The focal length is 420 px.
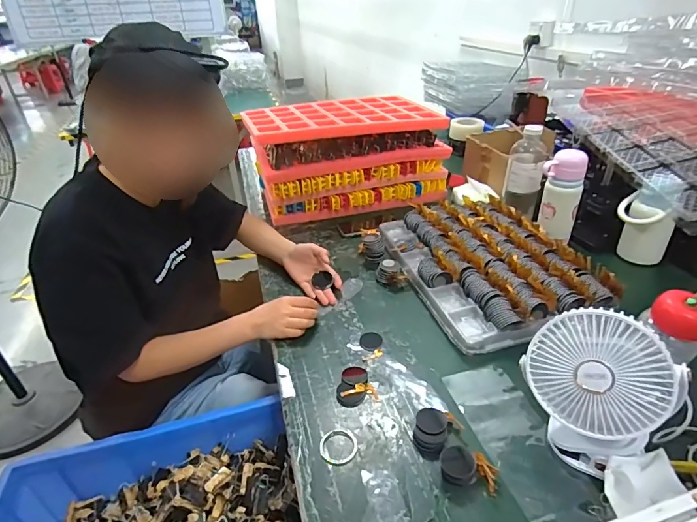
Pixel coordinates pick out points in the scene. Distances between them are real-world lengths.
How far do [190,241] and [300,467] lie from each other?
542 mm

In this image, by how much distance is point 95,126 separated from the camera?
0.628 meters

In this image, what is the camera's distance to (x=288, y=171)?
3.440 ft

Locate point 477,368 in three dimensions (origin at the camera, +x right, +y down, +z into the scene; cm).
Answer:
(20.6, 17.3, 67.0)

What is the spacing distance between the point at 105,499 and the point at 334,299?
0.508 meters

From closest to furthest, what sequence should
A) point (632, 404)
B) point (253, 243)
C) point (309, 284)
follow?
point (632, 404) < point (309, 284) < point (253, 243)

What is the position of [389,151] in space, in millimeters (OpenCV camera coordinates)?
(108, -288, 1100)

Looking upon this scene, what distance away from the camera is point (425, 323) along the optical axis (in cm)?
75.8

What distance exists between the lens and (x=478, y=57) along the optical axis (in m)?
2.084

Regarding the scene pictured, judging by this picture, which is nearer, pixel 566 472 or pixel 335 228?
pixel 566 472

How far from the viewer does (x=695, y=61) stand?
2.615ft

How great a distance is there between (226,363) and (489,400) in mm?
614

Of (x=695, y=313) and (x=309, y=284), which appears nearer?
(x=695, y=313)

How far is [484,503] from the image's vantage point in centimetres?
49.4

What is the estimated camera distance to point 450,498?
501mm

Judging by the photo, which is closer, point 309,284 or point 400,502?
point 400,502

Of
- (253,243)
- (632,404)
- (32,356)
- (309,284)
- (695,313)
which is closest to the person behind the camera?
(632,404)

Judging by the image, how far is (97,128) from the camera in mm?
629

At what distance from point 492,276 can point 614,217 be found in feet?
1.241

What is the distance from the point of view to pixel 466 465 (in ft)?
1.738

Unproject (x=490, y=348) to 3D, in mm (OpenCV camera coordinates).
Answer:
(232, 143, 683)

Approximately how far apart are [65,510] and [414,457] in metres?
0.571

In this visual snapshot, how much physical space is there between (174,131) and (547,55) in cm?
148.4
